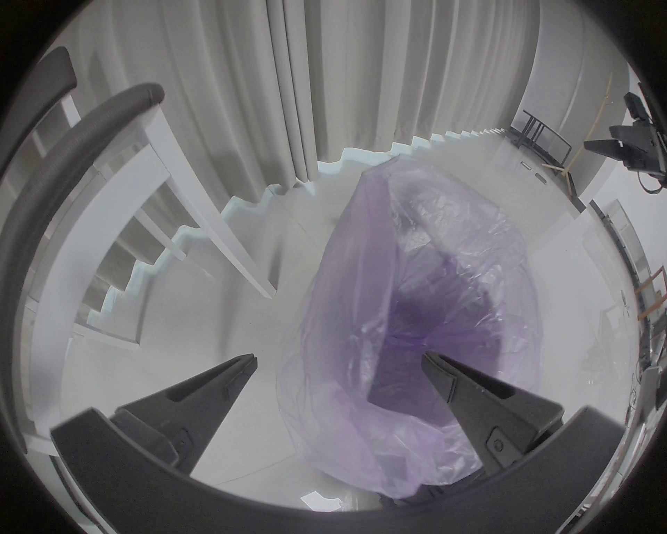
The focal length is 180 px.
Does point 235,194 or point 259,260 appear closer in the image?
point 259,260

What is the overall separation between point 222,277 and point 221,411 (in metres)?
0.490

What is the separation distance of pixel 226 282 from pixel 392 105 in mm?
868

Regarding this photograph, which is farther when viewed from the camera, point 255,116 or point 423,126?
point 423,126

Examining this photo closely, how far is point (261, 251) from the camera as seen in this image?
50.6 cm

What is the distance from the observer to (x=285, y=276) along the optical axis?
466 mm

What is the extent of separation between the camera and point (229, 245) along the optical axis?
9.65 inches

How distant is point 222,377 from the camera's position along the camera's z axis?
0.063 meters

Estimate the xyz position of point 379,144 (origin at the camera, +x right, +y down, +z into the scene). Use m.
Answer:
(0.203, -0.543, 0.683)

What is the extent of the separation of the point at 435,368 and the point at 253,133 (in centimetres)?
65.9

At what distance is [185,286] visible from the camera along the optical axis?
0.451m

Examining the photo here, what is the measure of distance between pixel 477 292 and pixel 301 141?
23.32 inches

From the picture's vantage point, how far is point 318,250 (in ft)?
1.657

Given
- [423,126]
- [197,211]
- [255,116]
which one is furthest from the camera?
[423,126]

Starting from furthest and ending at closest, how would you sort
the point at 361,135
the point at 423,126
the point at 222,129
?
1. the point at 423,126
2. the point at 361,135
3. the point at 222,129

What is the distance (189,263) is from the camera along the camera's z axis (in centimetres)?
49.2

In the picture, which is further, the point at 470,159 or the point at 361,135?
the point at 470,159

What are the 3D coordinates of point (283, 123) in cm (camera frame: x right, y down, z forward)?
(-14.2, -41.1, 41.6)

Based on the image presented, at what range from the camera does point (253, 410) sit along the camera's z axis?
305 millimetres

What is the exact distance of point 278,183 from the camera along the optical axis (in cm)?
59.2

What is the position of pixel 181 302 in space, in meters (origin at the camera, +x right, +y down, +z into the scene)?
(-0.448, 0.103, 0.426)

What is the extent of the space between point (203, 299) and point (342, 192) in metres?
0.575

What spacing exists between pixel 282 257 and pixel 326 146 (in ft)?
1.537
